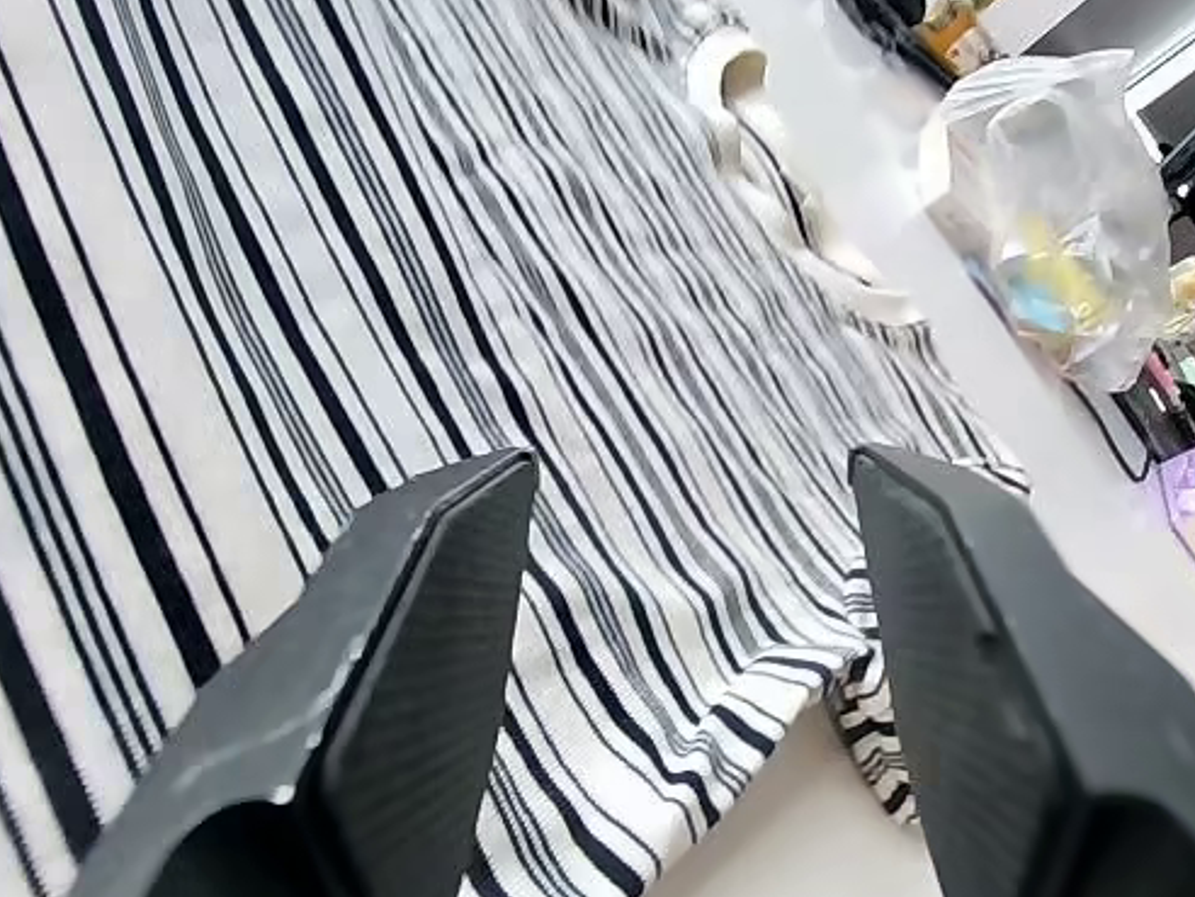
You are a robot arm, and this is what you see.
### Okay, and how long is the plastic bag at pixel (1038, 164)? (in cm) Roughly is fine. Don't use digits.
twenty-six centimetres

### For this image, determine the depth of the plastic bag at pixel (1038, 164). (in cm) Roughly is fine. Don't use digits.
fifty-four centimetres

